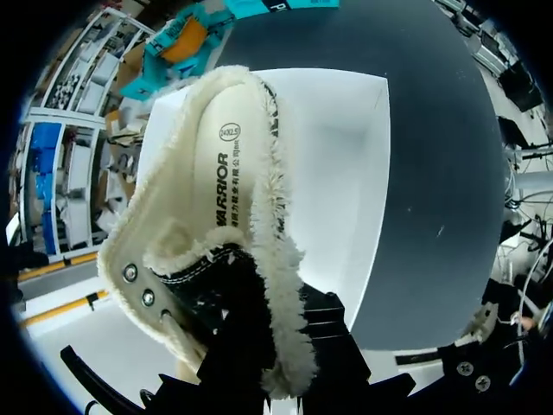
(1) Any idea how far the surface at x=434, y=215 is from the surface at x=294, y=89? Round it.
Solution: Measured point to point, the surface at x=434, y=215 and the surface at x=294, y=89 are 11 inches apart.
(2) From this vantage point, how far off is the surface at x=324, y=127? Round it.
Solution: The z-distance from the camera to the surface at x=324, y=127 is 10 inches.
(3) Estimate the true distance between the surface at x=324, y=127 and the surface at x=327, y=181. Round it.
Solution: The surface at x=324, y=127 and the surface at x=327, y=181 are 3 inches apart.
(4) Along the viewing direction, how far away is the surface at x=329, y=117? Round it.
Solution: The surface at x=329, y=117 is at a depth of 9 inches.
(5) Depth to the surface at x=294, y=89, please. Round it.
Solution: In camera coordinates, the surface at x=294, y=89 has a depth of 6 inches.
